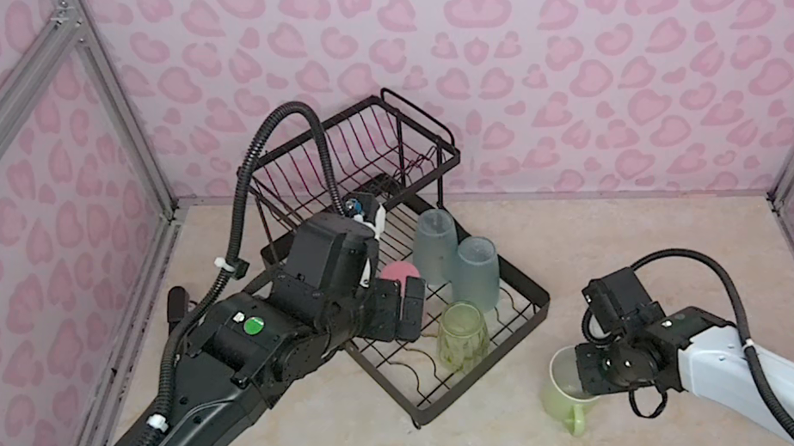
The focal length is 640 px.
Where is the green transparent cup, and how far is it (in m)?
(464, 331), 0.919 m
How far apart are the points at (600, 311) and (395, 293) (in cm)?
24.9
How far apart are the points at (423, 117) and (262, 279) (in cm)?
50.4
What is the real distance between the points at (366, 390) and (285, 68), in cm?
53.5
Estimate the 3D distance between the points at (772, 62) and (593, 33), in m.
0.304
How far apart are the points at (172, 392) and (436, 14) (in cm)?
72.9
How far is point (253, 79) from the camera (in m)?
1.063
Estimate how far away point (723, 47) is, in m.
1.034
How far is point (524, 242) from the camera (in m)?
1.174
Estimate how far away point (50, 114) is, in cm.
92.9
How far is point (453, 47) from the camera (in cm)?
102.9
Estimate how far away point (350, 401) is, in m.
0.967
